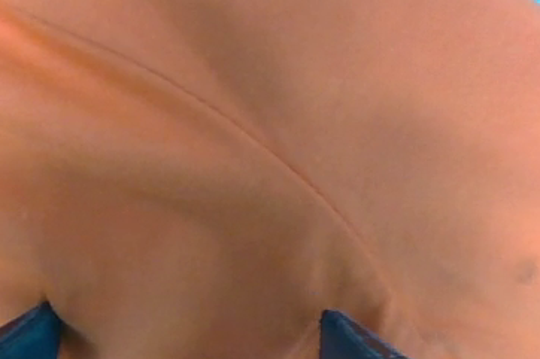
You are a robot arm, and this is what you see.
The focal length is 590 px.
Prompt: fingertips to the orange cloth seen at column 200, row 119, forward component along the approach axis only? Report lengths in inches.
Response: 0.9 inches

